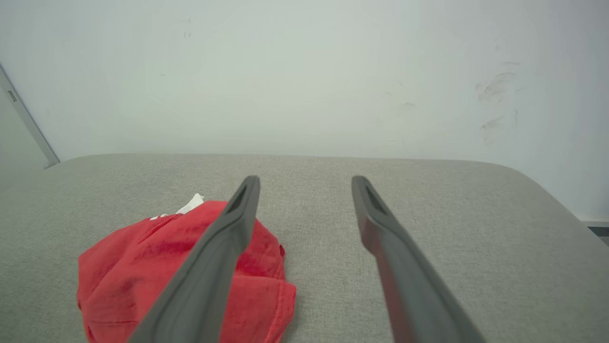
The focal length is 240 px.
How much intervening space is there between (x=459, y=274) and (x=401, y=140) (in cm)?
42.4

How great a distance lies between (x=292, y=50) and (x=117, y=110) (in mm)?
581

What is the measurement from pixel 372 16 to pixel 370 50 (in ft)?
0.22

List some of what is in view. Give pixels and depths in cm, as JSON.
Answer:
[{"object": "garment", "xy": [143, 271], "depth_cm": 15.7}]

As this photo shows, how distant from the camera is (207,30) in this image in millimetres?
550

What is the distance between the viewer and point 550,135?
0.54 m

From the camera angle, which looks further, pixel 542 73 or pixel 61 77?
pixel 61 77

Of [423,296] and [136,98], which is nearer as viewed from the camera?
[423,296]

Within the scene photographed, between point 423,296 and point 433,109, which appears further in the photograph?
point 433,109

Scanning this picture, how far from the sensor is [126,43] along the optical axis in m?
0.59

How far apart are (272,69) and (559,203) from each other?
611 millimetres

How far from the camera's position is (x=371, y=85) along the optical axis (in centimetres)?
55.7

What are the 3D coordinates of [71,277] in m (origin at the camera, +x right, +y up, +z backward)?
(-0.280, -0.132, -0.263)

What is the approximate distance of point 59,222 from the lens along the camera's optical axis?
347mm

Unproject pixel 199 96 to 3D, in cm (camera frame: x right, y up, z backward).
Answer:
(-28.9, 19.8, -63.9)

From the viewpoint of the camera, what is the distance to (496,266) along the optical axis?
253 mm

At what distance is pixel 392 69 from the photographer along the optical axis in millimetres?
534

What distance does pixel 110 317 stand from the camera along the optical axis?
15.3 cm
